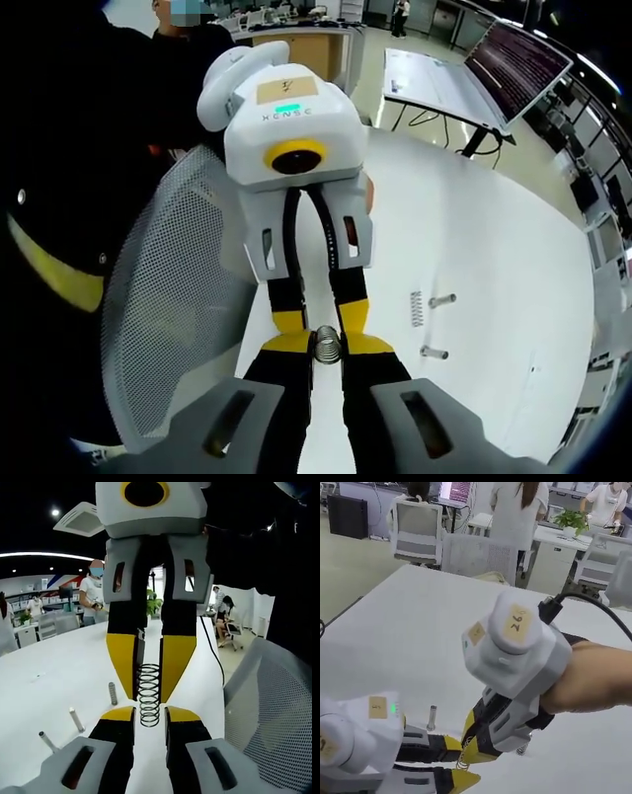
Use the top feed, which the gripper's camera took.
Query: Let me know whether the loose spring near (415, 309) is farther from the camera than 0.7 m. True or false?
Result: False
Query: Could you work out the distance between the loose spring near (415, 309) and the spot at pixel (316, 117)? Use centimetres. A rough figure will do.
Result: About 29 cm
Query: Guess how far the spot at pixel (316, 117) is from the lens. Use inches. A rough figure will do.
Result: About 3 in
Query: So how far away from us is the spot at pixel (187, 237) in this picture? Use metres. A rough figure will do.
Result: About 0.21 m
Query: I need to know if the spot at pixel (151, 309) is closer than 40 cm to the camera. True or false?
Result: True
